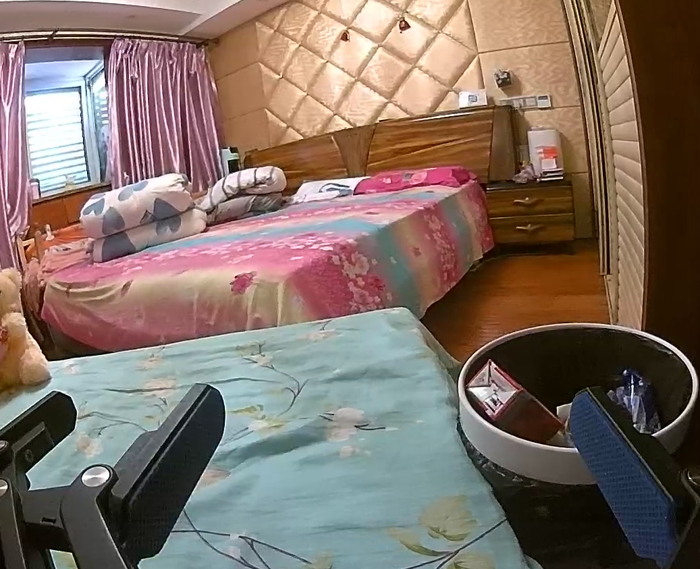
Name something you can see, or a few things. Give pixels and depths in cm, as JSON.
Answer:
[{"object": "red box", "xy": [497, 389], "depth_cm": 29.0}, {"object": "trash bin", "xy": [521, 463], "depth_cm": 22.9}]

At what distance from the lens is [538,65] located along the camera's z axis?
6.652 ft

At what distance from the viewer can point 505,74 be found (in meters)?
2.107

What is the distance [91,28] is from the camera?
2.150 meters

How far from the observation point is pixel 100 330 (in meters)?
1.226

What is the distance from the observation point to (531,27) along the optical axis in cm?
196.5

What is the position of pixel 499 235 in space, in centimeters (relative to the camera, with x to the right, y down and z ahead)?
(81.5, -26.7, 215.8)

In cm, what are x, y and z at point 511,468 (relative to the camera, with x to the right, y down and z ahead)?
(10.2, 12.1, 23.7)

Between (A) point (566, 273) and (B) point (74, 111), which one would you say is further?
(B) point (74, 111)

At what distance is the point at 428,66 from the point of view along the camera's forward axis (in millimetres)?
2347

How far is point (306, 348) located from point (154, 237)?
1.457 m

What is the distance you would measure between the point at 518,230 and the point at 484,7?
1424mm

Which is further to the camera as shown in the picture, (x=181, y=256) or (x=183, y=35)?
(x=183, y=35)

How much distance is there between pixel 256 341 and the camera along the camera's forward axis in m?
0.520

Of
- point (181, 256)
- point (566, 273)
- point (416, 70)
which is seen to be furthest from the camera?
point (416, 70)

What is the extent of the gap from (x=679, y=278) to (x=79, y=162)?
3622 mm

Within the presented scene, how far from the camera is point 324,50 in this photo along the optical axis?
2.640m

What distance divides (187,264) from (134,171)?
191.4 centimetres
